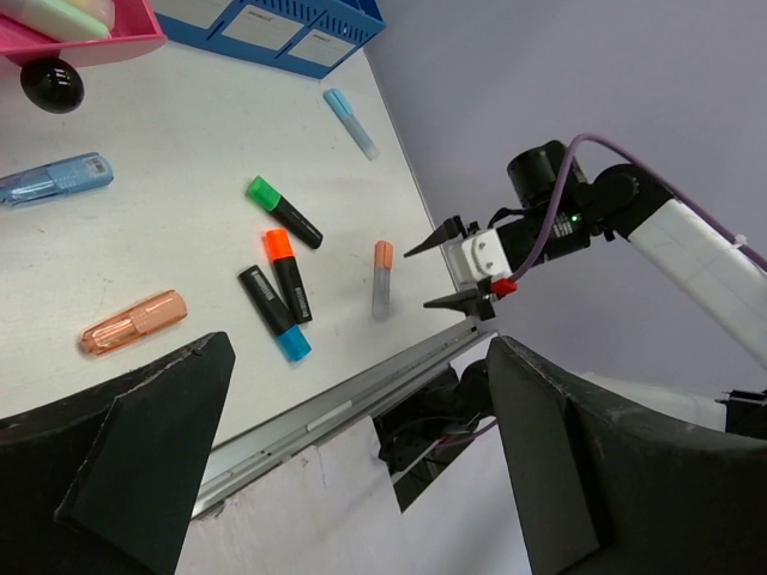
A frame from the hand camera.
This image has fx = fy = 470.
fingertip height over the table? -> 27.7 centimetres
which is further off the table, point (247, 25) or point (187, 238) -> point (247, 25)
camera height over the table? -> 37.5 centimetres
